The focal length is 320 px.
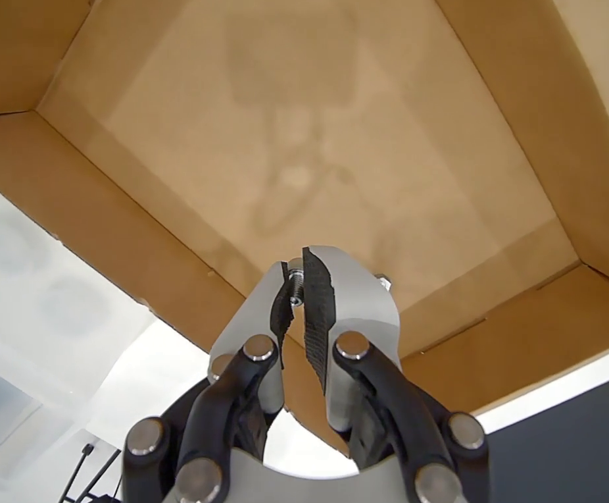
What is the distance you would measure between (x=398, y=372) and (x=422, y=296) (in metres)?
0.158

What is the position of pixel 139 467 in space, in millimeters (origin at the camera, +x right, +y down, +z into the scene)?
(-34, 44, 63)

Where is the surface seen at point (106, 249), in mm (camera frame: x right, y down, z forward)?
(-108, -1, 177)

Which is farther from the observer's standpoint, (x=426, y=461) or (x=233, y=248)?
(x=233, y=248)

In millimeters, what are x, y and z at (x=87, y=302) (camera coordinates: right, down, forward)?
(-179, 42, 264)

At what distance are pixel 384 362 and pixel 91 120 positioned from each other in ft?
0.705

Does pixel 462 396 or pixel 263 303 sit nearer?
pixel 263 303

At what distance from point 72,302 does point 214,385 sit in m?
0.254

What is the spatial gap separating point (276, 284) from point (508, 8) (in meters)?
0.137

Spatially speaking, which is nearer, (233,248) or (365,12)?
(365,12)

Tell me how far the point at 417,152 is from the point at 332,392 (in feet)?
0.486

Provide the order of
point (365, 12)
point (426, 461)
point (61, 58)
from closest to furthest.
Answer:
point (426, 461), point (365, 12), point (61, 58)

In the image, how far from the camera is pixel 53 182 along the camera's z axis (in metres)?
0.178

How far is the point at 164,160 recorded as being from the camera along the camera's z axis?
0.660 feet

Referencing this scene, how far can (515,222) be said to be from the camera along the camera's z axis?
193mm

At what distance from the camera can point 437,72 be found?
0.163 meters

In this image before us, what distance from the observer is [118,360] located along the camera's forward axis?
295 millimetres

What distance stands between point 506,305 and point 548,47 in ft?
0.555

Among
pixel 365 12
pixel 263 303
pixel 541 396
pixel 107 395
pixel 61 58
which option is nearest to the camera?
pixel 263 303

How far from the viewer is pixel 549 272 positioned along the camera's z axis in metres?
0.204

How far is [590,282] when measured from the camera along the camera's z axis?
18.4 centimetres

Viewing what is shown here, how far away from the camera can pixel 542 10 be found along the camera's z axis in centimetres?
10.0

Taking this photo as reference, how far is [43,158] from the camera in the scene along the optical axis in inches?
7.16
